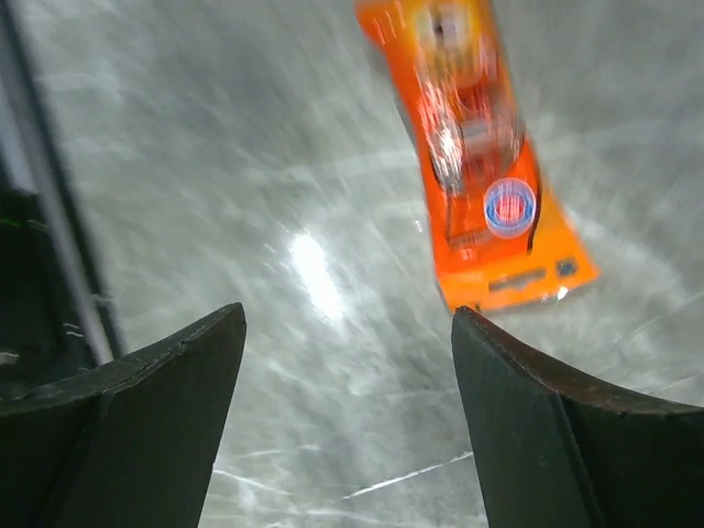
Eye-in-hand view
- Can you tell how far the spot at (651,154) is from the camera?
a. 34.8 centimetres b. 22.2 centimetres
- b. 22.2 centimetres
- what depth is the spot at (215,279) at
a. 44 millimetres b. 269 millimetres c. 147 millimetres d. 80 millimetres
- b. 269 millimetres
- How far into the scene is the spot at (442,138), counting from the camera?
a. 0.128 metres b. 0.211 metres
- b. 0.211 metres
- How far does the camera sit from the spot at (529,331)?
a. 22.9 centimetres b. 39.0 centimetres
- a. 22.9 centimetres
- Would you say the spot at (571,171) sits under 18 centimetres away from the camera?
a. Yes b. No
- b. No
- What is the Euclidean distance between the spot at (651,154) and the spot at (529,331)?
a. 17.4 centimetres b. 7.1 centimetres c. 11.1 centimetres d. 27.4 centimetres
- c. 11.1 centimetres
